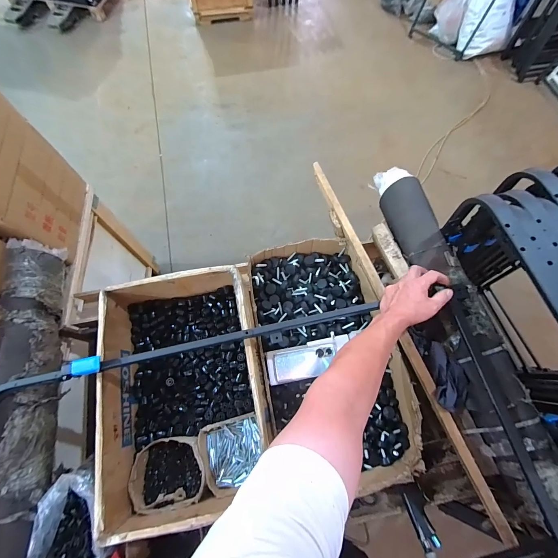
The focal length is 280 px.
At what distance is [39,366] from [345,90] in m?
2.448

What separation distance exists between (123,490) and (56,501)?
0.120 meters

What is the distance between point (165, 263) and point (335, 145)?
1.448 metres

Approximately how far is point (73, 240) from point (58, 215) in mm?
91

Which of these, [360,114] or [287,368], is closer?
[287,368]

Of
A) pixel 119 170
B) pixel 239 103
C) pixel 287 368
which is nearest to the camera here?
pixel 287 368

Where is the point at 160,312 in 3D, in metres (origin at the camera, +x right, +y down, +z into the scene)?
(-0.346, 0.097, 0.807)

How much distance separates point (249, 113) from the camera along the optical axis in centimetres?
211.4

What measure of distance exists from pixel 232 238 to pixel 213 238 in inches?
4.71

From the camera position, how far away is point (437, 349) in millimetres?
611

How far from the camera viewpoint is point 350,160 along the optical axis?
204.2 cm

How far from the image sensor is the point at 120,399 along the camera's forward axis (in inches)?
26.40

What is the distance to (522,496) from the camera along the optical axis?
0.544 meters

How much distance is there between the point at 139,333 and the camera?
2.562ft

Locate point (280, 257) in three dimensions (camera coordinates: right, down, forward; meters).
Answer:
(0.003, -0.062, 0.814)

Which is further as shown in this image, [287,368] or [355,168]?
[355,168]

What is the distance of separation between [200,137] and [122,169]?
602mm

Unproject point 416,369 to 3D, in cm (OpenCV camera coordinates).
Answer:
(30.8, 20.4, 62.4)

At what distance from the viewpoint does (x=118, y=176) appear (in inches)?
74.03

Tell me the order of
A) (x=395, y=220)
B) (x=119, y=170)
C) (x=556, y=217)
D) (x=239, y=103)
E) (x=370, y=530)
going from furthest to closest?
(x=239, y=103)
(x=119, y=170)
(x=370, y=530)
(x=395, y=220)
(x=556, y=217)

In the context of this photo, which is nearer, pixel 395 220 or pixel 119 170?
pixel 395 220

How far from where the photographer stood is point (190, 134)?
2.068m

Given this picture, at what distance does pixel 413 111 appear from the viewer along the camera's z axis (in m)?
1.992
